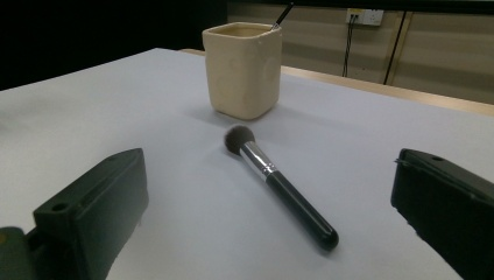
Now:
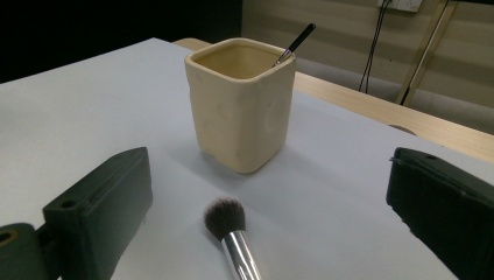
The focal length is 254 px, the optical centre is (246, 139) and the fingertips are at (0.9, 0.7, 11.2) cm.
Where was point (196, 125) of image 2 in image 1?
[210, 87]
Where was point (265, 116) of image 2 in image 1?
[263, 68]
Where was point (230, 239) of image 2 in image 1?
[244, 147]
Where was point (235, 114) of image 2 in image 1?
[242, 65]
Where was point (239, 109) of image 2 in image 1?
[245, 60]
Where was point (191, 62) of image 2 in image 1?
[207, 32]
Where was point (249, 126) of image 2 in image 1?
[253, 75]
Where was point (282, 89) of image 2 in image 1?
[274, 50]
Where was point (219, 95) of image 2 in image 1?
[230, 52]
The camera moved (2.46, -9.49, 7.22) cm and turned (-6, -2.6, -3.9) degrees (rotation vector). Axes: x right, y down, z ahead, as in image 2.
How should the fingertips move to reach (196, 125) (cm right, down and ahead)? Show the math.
Same point in image 1: (210, 87)
Lens distortion: small
Corrected for the turn = (210, 87) rotated by (6, 2.6, 3.9) degrees = (225, 57)
Shift in y = 57 - 125 = -68 px
Pixels from centre = 57 - 139 = -82 px
Depth = (focal length × move down - pixels from centre × move ahead) / shift = (254 × (-9.49) - (-82) × 7.22) / (-68) = (-2410.46 - (-592.04)) / (-68) = -1818.42 / (-68) = 26.7 cm
Right of the camera = (x - centre x) × depth / focal length = (196 - 246) × 26.7 / 254 = -5.3 cm
Down from the camera = (y - centre y) × depth / focal length = (125 - 139) × 26.7 / 254 = -1.5 cm
Offset = (right, down, depth) - fingertips = (-5.3, -1.5, 26.7) - (0.9, 0.7, 11.2) = (-6.2, -2.2, 15.5) cm
If I closed now, would that point be between the fingertips? no
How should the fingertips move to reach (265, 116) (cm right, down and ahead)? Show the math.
Same point in image 1: (263, 68)
Lens distortion: small
Corrected for the turn = (263, 68) rotated by (6, 2.6, 3.9) degrees = (281, 40)
Shift in y = 40 - 116 = -76 px
Pixels from centre = 40 - 139 = -99 px
Depth = (focal length × move down - pixels from centre × move ahead) / shift = (254 × (-9.49) - (-99) × 7.22) / (-76) = (-2410.46 - (-714.78)) / (-76) = -1695.68 / (-76) = 22.3 cm
Right of the camera = (x - centre x) × depth / focal length = (265 - 246) × 22.3 / 254 = 1.7 cm
Down from the camera = (y - centre y) × depth / focal length = (116 - 139) × 22.3 / 254 = -2.0 cm
Offset = (right, down, depth) - fingertips = (1.7, -2.0, 22.3) - (0.9, 0.7, 11.2) = (0.8, -2.7, 11.1) cm
If I closed now, would that point be between the fingertips? no
